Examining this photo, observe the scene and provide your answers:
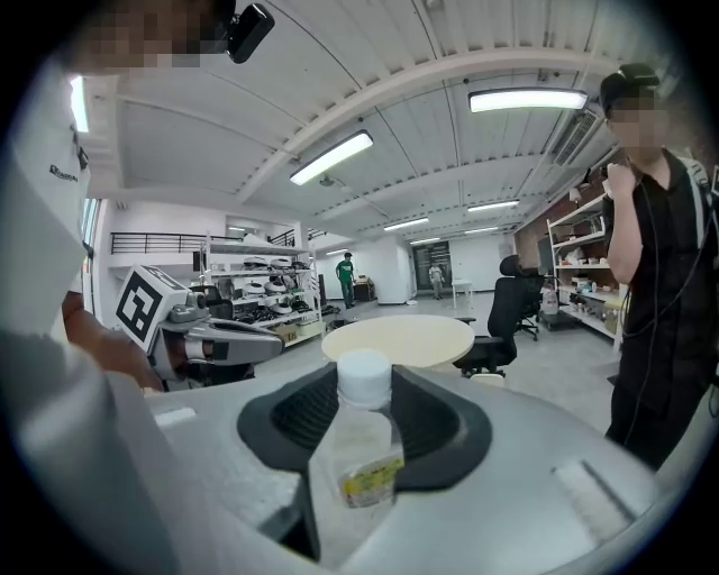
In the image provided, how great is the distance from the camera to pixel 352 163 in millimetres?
2145

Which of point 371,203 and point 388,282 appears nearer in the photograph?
point 371,203

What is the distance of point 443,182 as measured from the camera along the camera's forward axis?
243.1cm

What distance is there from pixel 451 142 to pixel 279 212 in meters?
3.16

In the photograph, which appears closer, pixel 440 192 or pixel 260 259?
pixel 260 259

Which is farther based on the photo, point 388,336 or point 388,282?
point 388,282

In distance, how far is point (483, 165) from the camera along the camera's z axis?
203.0cm

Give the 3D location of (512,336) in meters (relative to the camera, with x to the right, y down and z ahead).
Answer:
(1.072, 0.362, 0.978)

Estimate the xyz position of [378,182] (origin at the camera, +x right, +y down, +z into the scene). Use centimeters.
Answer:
(22.9, -184.3, 272.6)

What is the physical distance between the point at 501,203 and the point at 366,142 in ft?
10.73

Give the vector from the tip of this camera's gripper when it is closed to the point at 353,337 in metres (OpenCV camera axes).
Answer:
(-0.069, 0.279, 0.970)

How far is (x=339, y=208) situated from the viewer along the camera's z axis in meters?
3.44

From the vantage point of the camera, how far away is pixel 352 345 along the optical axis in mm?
938

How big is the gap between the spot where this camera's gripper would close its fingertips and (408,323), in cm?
121.4

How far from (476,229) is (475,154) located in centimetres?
370.3

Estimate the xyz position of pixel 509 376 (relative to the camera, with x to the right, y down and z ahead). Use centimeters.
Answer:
(142.2, 89.0, 125.6)

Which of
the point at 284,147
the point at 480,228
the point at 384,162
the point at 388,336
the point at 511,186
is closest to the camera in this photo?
the point at 388,336

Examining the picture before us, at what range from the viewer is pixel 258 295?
2260mm

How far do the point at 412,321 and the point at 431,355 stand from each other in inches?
23.47

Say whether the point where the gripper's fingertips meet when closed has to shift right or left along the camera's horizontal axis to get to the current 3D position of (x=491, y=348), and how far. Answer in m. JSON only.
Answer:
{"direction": "right", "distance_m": 0.853}

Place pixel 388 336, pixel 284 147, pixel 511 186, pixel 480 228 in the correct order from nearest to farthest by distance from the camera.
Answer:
pixel 388 336 < pixel 284 147 < pixel 511 186 < pixel 480 228

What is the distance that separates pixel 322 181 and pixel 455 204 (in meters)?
3.44

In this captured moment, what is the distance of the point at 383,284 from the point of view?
19.042ft

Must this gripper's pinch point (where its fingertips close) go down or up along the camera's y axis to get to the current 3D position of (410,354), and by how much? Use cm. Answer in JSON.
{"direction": "down", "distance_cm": 26.3}

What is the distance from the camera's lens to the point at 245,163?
166.3cm

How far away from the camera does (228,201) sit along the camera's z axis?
219.7cm

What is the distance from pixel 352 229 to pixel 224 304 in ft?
14.45
